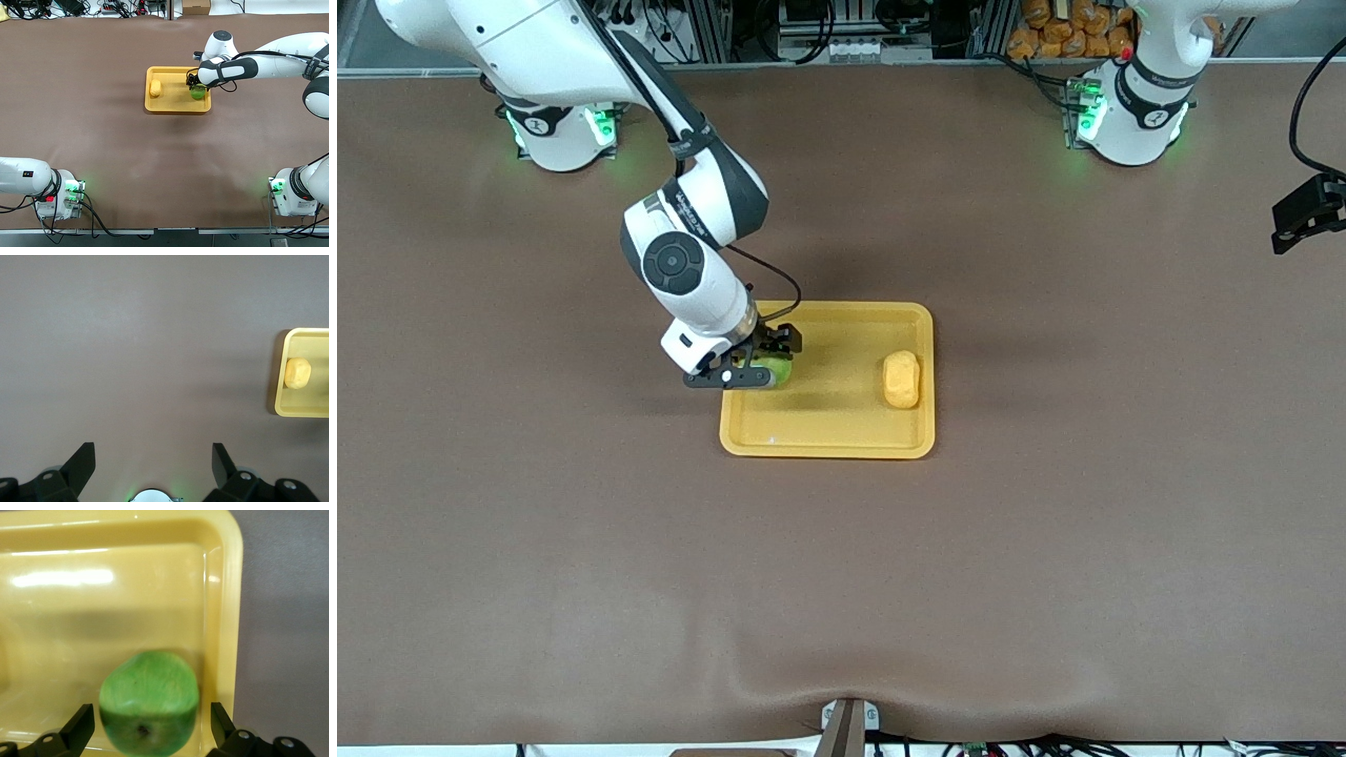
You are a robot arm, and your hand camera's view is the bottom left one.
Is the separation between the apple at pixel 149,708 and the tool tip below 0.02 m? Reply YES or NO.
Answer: NO.
